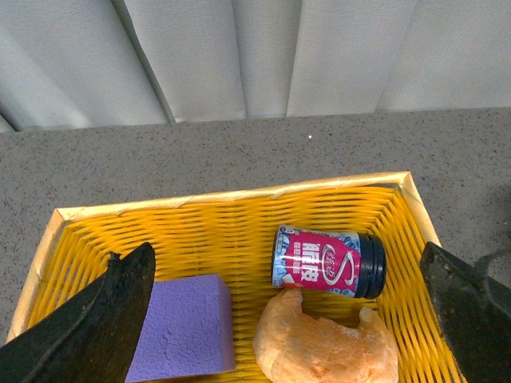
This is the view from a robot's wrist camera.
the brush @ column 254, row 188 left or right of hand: no brush in this image
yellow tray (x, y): column 200, row 231
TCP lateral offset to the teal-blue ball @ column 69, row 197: no teal-blue ball in view
